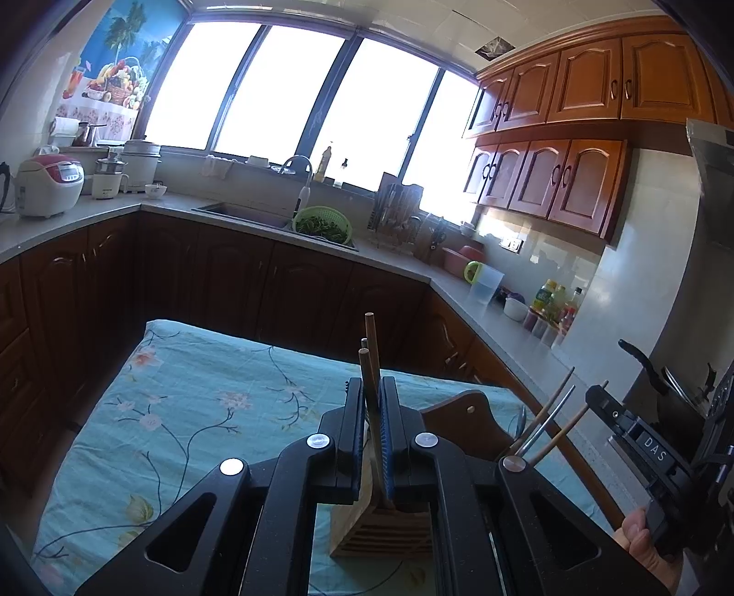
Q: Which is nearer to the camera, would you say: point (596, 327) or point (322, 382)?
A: point (322, 382)
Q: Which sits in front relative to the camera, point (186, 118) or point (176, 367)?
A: point (176, 367)
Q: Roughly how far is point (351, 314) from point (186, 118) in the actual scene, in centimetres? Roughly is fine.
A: 179
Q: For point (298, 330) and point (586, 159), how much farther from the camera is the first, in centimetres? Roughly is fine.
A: 53
